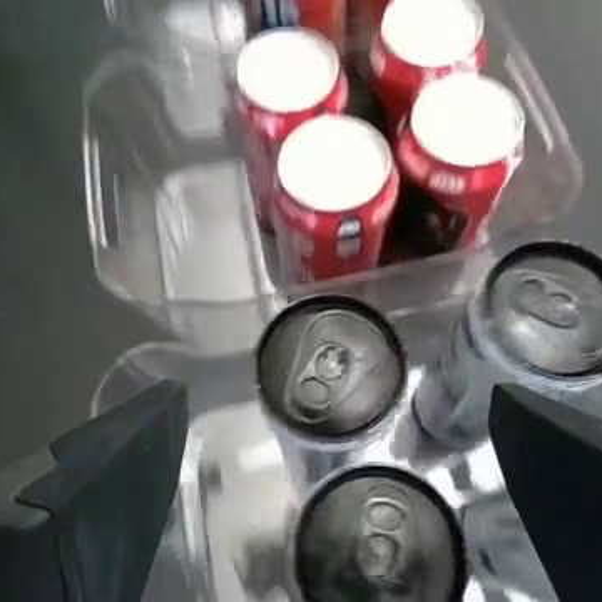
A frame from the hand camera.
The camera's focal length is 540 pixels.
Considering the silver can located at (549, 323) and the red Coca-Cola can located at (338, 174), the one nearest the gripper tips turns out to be the silver can.
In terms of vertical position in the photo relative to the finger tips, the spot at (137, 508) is further down.
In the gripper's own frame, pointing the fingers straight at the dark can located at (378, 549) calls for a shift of 0.016 m right and 0.072 m down.
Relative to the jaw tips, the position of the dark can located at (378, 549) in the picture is lower.
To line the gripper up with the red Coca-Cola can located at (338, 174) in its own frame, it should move 0.012 m right and 0.023 m up.
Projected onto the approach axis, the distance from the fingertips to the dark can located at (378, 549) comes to 0.031 m.
